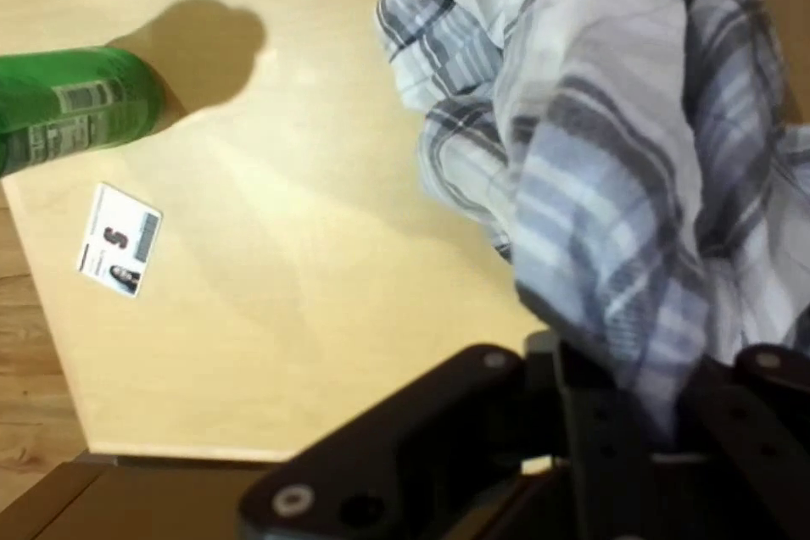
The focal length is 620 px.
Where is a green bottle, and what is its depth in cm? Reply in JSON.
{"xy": [46, 119], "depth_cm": 35.1}
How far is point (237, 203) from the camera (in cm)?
47.7
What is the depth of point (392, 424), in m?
0.102
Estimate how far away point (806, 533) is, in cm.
7.2
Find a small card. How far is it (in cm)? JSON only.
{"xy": [120, 240], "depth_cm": 50.1}
